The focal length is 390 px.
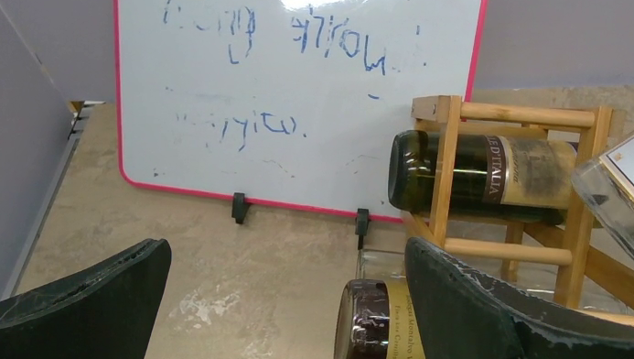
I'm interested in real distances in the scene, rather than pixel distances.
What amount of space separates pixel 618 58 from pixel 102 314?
2.557ft

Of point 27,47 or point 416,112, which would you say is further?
point 27,47

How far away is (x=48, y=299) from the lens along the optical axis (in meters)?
0.084

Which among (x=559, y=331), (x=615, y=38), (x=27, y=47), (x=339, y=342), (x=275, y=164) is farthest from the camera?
(x=615, y=38)

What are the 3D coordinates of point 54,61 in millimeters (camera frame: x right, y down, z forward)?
(-400, -179, 581)

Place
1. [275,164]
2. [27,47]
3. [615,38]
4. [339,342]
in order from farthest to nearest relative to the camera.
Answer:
[615,38]
[27,47]
[275,164]
[339,342]

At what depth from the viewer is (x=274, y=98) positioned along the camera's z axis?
0.454 meters

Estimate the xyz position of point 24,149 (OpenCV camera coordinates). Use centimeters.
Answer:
(-40.8, -4.1, 52.9)

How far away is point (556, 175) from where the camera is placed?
31.7cm

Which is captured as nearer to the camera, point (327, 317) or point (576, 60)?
point (327, 317)

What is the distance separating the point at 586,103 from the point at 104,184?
741 mm

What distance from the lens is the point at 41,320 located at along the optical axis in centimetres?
7.4

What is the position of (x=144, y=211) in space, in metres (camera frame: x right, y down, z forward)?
(-0.228, 0.042, 0.509)

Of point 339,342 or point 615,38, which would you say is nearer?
point 339,342

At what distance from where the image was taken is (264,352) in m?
0.407

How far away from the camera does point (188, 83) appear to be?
0.466 metres

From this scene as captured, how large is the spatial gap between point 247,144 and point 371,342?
29.7 centimetres

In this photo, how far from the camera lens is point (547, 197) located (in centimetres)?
31.9

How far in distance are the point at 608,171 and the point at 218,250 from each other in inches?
15.42

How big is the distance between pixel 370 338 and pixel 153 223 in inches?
14.10

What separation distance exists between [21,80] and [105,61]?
0.114m

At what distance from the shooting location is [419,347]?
235 millimetres

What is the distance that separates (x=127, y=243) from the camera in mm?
481
